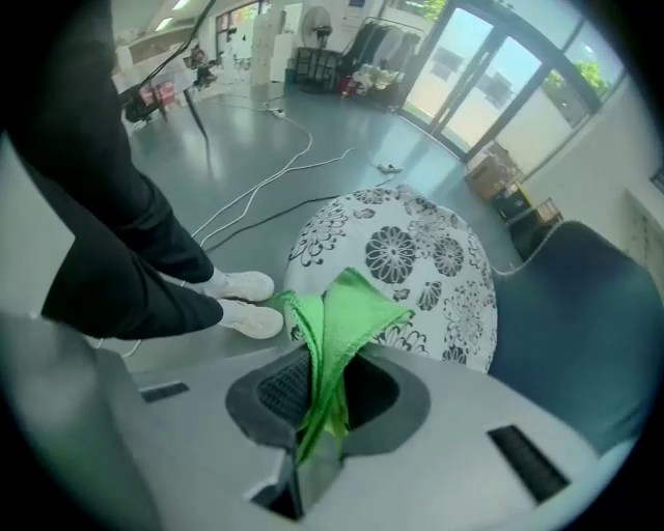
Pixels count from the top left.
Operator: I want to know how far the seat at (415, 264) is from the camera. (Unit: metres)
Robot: About 0.231 metres.
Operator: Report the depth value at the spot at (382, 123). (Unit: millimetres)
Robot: The camera is 1548 millimetres from the spot at (382, 123).
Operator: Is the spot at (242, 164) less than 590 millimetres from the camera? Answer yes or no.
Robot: no
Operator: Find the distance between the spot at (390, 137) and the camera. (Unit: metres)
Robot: It's about 1.404 metres away.
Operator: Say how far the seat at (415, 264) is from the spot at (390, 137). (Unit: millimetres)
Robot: Close to 1905 millimetres.
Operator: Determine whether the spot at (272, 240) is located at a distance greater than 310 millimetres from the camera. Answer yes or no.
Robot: yes
